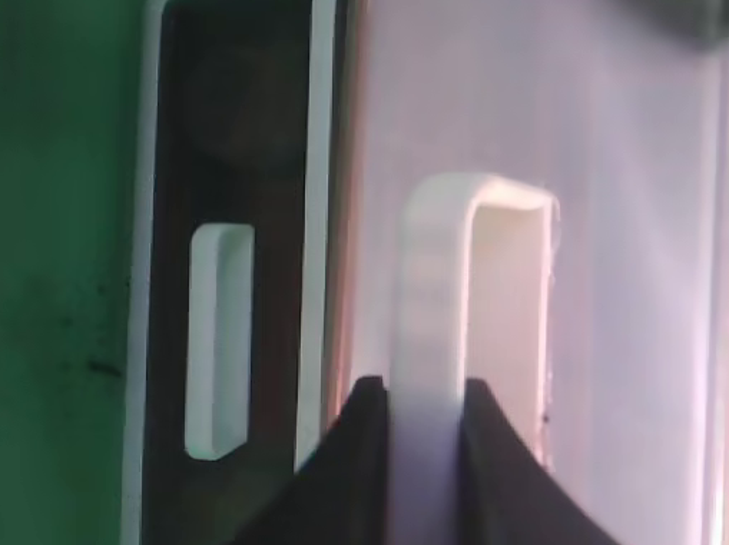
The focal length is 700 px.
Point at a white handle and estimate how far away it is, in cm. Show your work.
Pixel: (222, 246)
Edge pixels: (215, 460), (223, 224)
Size in pixels = sqrt((223 - 215)^2 + (460 - 224)^2) = 236 px
Actual size: about 8.5 cm
Depth = focal length * actual size / size in pixels = 700 * 8.5 / 236 = 25.2 cm
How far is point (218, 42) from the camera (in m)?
0.295
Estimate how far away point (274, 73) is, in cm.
28.5
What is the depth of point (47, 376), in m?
0.271
